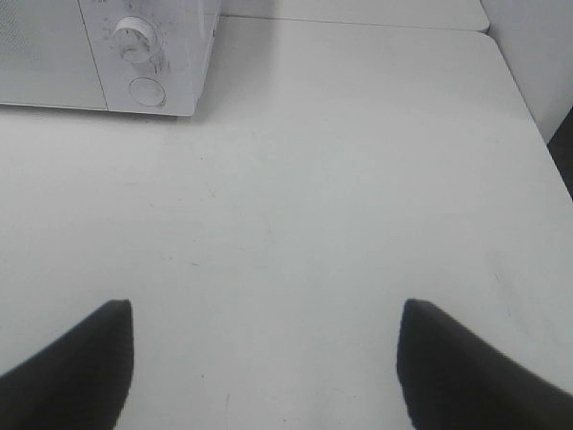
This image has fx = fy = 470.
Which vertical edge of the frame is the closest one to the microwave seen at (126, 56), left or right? left
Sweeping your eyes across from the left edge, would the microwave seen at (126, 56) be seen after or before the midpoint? before
